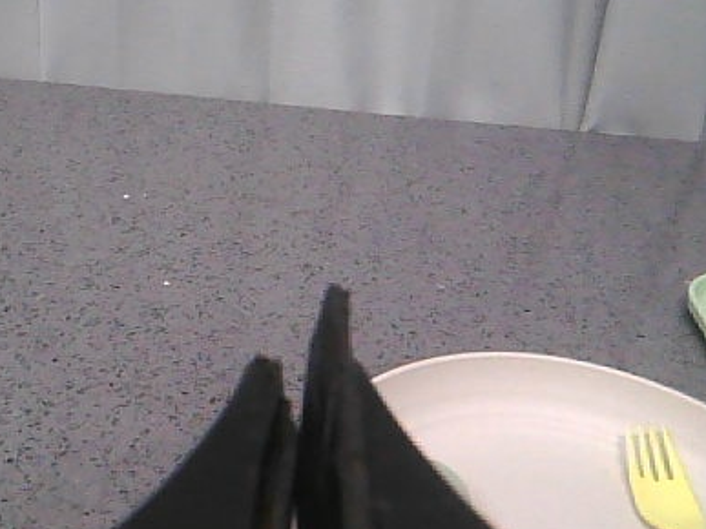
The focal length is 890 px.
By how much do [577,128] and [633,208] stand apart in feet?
0.46

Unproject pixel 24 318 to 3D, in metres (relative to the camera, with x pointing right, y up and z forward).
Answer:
(-0.164, -0.027, 0.443)

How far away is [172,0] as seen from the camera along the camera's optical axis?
68.0cm

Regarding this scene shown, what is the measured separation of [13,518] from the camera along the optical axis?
1.109 ft

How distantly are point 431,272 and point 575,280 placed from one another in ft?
0.28

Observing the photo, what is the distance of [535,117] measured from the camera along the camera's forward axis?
74.4cm

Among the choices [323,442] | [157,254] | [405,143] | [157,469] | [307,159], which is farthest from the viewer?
[405,143]

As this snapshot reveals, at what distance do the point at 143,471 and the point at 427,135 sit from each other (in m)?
0.41

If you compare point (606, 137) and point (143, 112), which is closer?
point (143, 112)

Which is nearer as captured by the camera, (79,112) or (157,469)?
(157,469)

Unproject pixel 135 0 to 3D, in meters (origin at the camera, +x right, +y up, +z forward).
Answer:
(-0.168, 0.204, 0.678)

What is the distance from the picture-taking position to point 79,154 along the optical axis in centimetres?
60.7

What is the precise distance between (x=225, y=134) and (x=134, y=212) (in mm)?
140

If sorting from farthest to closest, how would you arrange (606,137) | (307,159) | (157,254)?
(606,137) > (307,159) > (157,254)

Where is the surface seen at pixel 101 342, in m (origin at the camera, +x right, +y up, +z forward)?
(-0.123, -0.038, 0.434)

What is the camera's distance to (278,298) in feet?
1.59

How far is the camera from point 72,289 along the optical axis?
1.539ft

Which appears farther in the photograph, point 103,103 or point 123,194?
point 103,103

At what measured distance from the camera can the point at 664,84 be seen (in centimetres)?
72.5

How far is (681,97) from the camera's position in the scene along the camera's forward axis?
73.3cm

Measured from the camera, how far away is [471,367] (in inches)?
15.86

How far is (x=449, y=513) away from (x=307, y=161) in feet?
1.86
